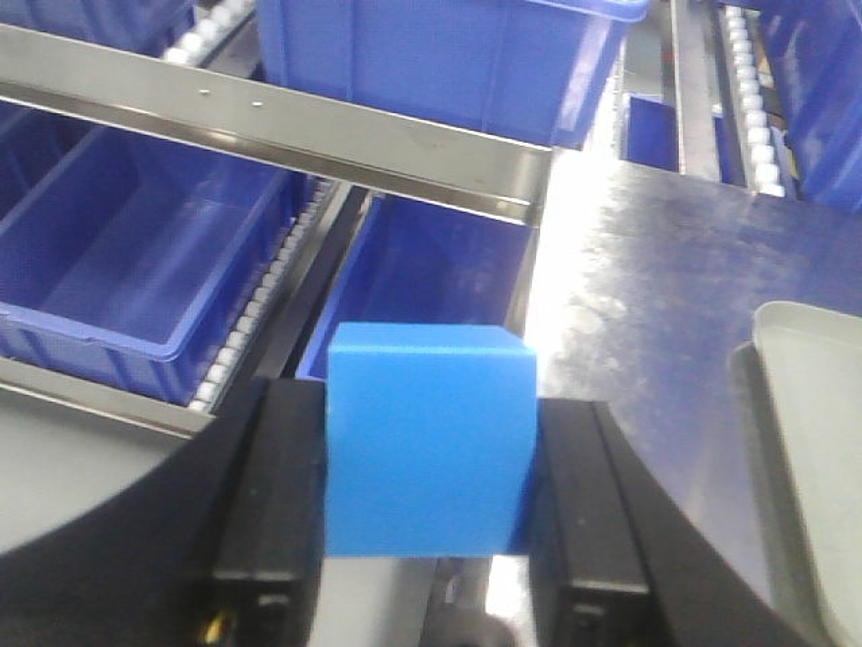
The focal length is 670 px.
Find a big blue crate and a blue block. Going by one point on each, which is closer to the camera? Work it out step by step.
Big blue crate: pixel (509, 68), depth ≈ 59.8 cm
Blue block: pixel (428, 403), depth ≈ 10.3 cm
Depths: 10.3 < 59.8
Closer: blue block
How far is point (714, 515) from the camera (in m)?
0.343
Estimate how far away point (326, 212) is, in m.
1.317
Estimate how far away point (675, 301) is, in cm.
47.1
